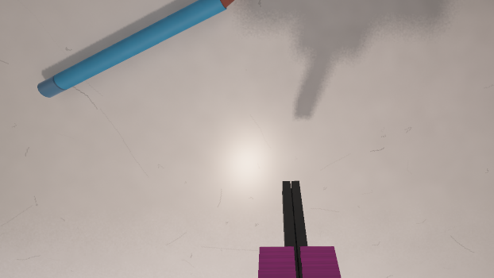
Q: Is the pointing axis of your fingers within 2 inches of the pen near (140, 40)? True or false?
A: False.
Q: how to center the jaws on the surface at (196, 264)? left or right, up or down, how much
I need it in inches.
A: 3.1 left, 4.7 down
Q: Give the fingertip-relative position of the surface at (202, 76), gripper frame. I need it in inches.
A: 2.1 left, 2.1 up, 1.6 forward
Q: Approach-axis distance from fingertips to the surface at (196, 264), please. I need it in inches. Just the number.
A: 1.6
